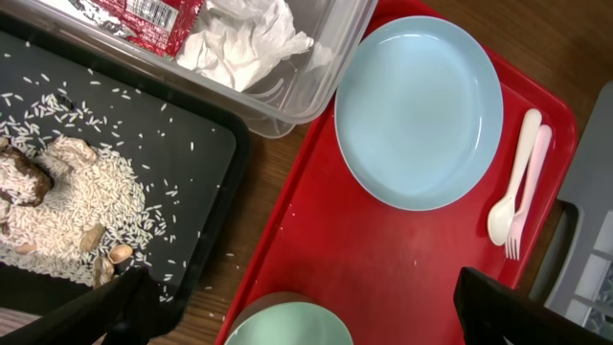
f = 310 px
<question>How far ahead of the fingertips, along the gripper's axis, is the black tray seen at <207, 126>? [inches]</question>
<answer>7.4 inches</answer>
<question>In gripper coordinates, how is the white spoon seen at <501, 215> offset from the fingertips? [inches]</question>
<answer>right 8.6 inches, down 4.8 inches and forward 8.6 inches</answer>
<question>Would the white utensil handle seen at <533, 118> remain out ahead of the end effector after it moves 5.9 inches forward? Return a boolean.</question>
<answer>true</answer>
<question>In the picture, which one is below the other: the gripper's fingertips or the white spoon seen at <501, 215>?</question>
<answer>the gripper's fingertips</answer>
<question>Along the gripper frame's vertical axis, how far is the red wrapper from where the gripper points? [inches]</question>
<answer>up 2.9 inches</answer>
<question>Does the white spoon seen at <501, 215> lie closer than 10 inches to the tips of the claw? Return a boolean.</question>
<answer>false</answer>
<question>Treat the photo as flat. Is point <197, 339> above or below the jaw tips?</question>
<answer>below</answer>
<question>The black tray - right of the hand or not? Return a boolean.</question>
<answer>false</answer>
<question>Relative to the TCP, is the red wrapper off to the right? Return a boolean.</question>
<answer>false</answer>
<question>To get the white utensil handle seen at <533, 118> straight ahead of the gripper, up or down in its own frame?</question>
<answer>down</answer>
